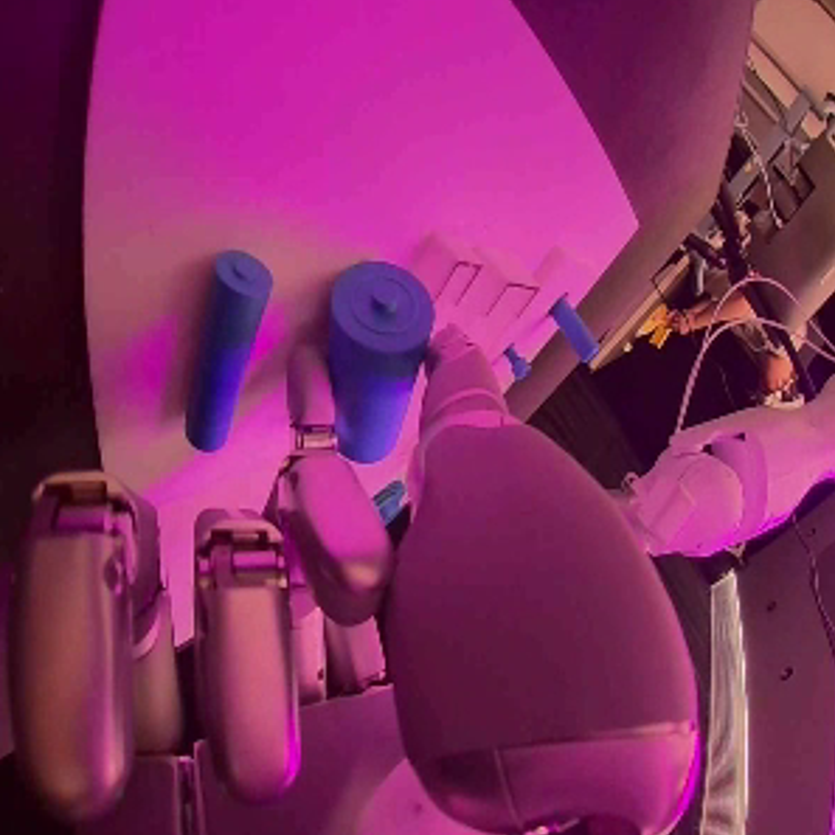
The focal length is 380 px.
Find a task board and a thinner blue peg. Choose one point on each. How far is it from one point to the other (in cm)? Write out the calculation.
Task board: pixel (285, 80), depth ~ 5.9 cm
Thinner blue peg: pixel (229, 344), depth ~ 8.4 cm
Gap across the image ~ 4.2 cm
Depth gap = 8.4 - 5.9 = 2.5 cm
Distance = sqrt(gap across the image**2 + depth gap**2) = sqrt(4.2**2 + 2.5**2) = 4.9 cm
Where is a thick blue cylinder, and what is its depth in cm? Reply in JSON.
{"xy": [375, 355], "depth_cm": 10.8}
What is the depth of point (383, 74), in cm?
6.9
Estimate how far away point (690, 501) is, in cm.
30.1
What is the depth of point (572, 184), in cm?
15.3
